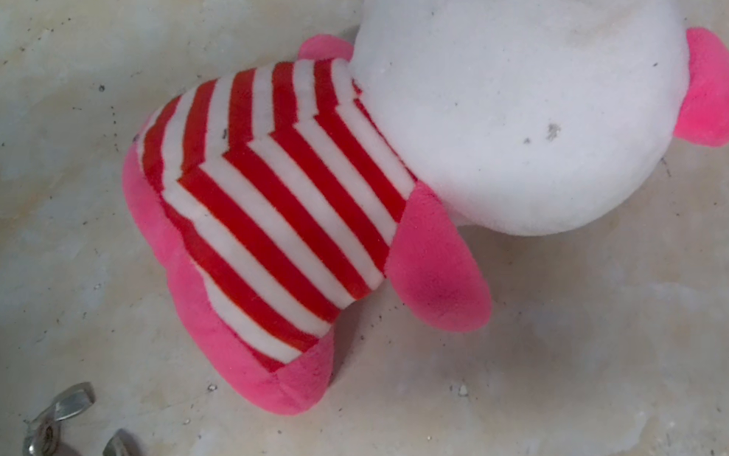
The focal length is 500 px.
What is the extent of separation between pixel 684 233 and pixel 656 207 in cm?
1.4

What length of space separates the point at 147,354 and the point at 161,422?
0.088ft

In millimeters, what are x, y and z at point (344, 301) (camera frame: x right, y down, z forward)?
(-5, 22, 163)

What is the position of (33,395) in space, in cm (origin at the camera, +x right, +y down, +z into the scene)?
(-13.3, 6.5, 22.8)

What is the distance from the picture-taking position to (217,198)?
142 millimetres

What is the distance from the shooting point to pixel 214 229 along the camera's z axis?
142 mm

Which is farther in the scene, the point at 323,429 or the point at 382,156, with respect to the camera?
the point at 323,429

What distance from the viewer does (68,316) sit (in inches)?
9.25

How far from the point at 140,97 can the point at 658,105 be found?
229mm

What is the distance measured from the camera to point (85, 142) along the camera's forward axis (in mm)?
260

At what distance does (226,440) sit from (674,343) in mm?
174

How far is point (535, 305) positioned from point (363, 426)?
7.9 cm

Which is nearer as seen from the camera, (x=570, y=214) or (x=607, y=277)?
(x=570, y=214)

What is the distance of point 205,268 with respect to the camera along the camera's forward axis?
14.4cm

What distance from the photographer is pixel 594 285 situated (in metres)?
0.180

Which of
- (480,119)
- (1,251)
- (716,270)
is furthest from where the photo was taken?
(1,251)

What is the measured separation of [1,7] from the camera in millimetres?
298

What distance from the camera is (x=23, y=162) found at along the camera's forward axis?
0.870 ft

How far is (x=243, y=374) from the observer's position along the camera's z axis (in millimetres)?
160

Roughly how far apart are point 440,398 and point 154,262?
0.135 meters

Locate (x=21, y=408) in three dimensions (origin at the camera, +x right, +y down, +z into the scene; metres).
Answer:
(-0.137, 0.070, 0.228)

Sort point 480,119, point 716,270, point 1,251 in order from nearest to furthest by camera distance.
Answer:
point 480,119, point 716,270, point 1,251

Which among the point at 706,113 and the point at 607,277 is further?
the point at 607,277
